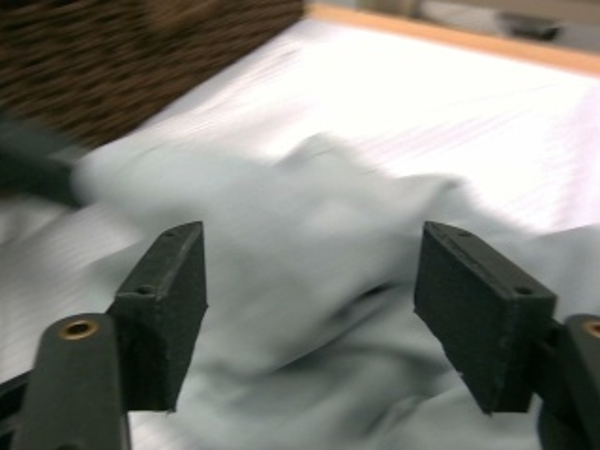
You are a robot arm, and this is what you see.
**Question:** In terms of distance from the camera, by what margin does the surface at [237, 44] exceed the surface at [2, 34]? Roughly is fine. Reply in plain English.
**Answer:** By about 7 inches.

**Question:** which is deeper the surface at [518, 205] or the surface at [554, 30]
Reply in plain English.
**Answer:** The surface at [554, 30] is deeper.

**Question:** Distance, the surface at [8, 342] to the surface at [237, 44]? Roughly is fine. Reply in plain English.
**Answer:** I'd say 12 inches.

